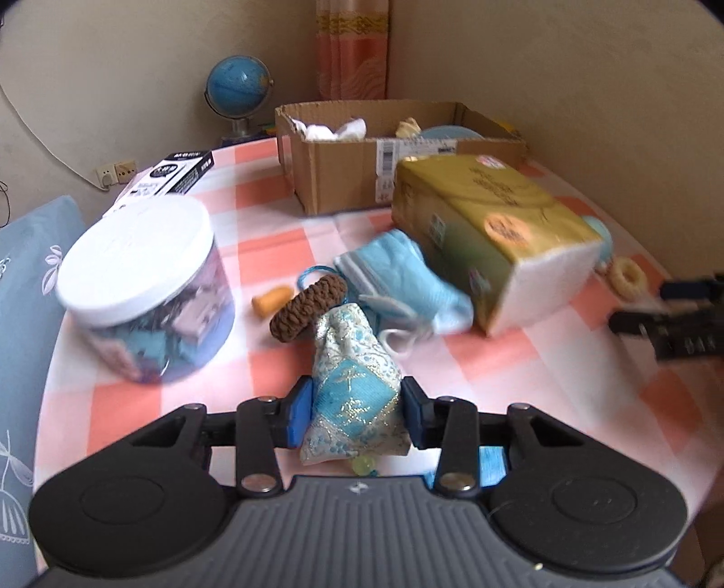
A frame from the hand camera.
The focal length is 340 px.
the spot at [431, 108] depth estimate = 353 millimetres
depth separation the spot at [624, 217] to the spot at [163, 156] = 703 millimetres
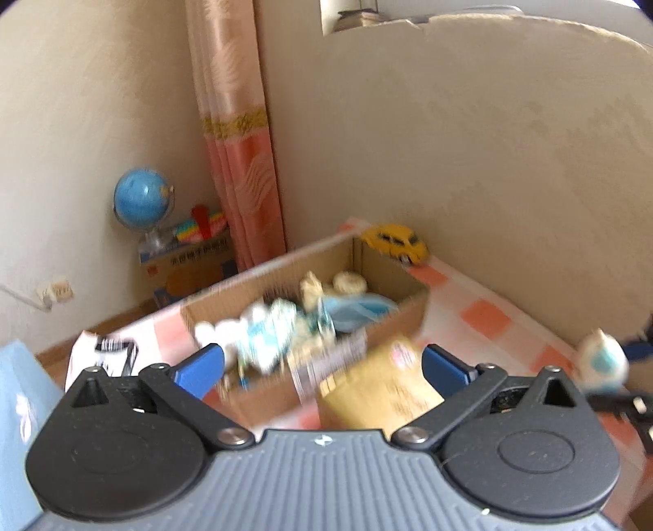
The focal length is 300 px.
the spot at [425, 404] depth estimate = 196 millimetres
